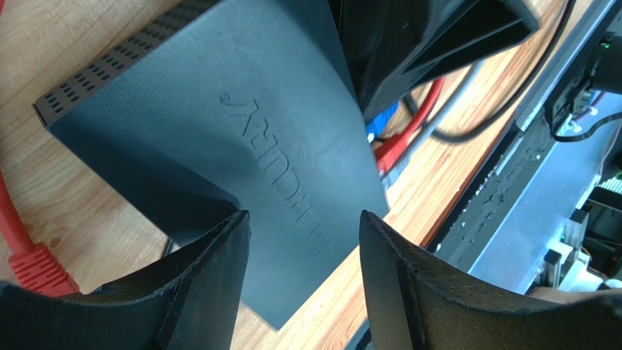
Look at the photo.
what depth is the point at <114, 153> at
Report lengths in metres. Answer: 0.105 m
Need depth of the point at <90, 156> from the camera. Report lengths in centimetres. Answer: 10.1 cm
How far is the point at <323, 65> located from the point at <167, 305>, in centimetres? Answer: 10.7 cm
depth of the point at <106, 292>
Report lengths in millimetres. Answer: 68 mm
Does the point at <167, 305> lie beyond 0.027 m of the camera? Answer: yes
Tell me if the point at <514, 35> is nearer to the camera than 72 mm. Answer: no
